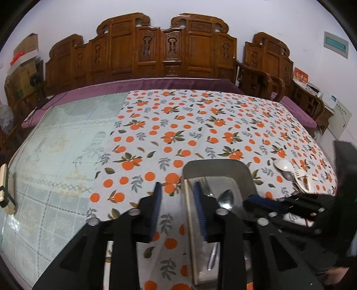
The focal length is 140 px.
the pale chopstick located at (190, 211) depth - 218 mm
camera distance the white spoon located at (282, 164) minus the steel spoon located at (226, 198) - 59 mm
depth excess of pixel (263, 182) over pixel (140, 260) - 107 mm
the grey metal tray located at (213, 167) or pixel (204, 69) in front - the grey metal tray located at (213, 167)
